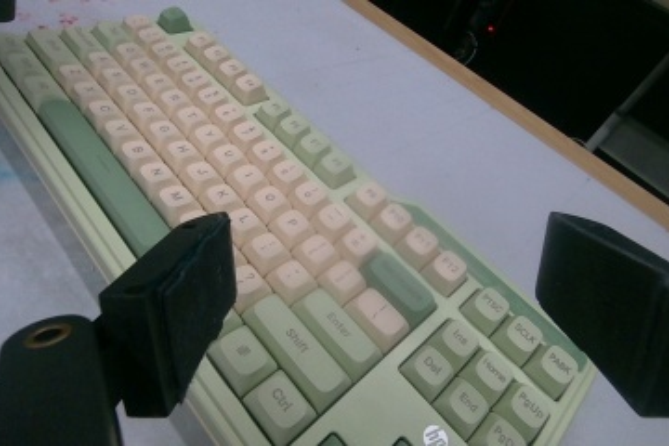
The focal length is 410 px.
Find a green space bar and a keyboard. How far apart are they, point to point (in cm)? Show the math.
Green space bar: at (132, 214), depth: about 18.1 cm
Keyboard: at (383, 346), depth: about 17.4 cm
Difference across the image: about 12.6 cm
Depth difference = 18.1 - 17.4 = 0.7 cm
Distance = sqrt(difference across the image^2 + depth difference^2) = sqrt(12.6^2 + 0.7^2) = 12.6 cm
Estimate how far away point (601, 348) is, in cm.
7.8
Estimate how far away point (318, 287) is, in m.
0.19
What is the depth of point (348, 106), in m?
0.35
